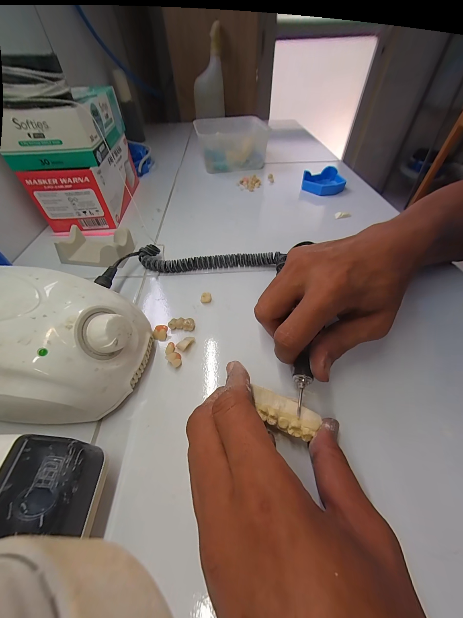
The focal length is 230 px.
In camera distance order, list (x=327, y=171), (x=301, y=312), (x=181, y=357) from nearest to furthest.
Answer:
1. (x=301, y=312)
2. (x=181, y=357)
3. (x=327, y=171)

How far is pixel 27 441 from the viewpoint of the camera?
113 mm

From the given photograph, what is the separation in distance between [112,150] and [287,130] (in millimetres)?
947

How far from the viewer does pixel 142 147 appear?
52.7 cm

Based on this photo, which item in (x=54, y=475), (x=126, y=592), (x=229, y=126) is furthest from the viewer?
(x=229, y=126)

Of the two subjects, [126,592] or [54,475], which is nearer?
[126,592]

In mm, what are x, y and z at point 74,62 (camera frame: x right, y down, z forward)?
(-384, -601, 550)

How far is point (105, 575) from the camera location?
0.097ft

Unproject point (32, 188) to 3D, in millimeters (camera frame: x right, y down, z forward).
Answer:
(-270, -164, 305)

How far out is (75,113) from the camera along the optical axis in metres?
0.26

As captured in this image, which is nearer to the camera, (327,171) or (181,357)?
(181,357)

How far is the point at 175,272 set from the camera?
0.29 m

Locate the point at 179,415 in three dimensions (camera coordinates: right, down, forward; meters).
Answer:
(-0.043, 0.086, 0.183)

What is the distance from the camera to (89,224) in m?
0.35

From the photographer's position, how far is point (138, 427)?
17.6 centimetres

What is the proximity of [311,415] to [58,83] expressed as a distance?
1.407 feet

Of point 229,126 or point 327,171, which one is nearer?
point 327,171

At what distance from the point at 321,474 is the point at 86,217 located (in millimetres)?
418

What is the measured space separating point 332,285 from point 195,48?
879 mm

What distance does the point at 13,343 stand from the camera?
139 mm

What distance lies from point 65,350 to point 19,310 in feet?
0.13

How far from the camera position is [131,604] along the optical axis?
28mm
